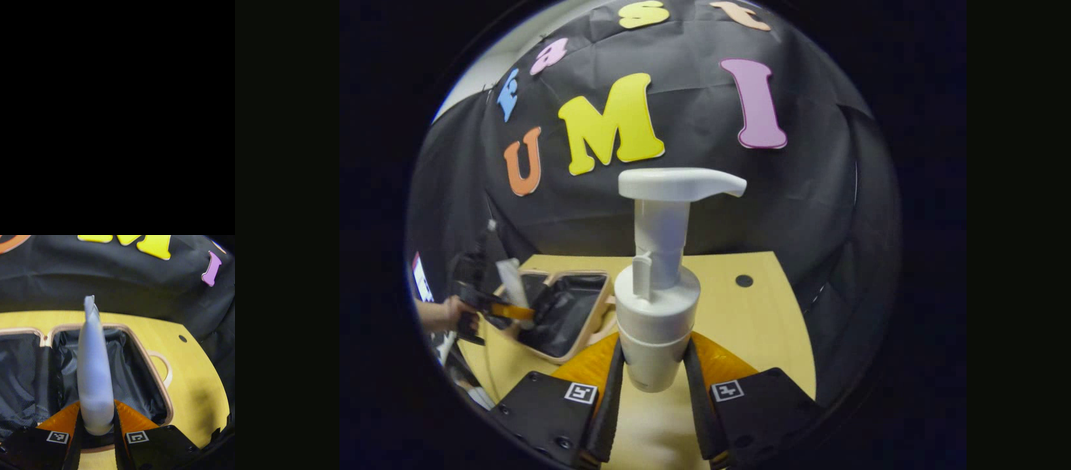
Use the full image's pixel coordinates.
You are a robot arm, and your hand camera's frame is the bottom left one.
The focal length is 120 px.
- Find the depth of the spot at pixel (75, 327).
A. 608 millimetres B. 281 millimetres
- B.
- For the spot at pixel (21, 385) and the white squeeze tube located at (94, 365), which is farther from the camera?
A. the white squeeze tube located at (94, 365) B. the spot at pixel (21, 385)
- B.
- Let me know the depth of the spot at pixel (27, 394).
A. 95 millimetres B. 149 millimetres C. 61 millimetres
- B.
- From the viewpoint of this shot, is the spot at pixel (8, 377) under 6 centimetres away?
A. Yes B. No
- B.
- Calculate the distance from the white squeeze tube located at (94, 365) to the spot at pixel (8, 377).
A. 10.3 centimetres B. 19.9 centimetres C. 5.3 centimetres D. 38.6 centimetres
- B.
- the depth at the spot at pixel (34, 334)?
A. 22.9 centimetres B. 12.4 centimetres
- A.
